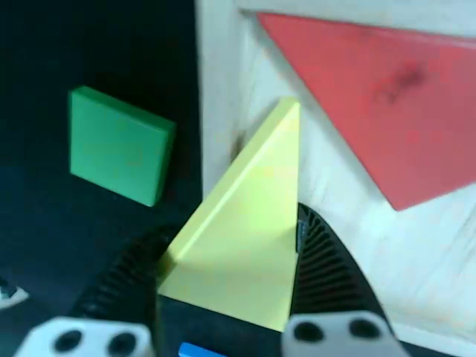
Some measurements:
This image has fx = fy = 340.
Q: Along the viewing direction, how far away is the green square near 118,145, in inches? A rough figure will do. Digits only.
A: 5
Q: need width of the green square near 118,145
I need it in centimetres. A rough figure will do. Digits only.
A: 4
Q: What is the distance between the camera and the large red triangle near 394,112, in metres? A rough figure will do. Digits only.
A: 0.09
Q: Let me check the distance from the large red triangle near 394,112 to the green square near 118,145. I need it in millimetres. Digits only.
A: 87
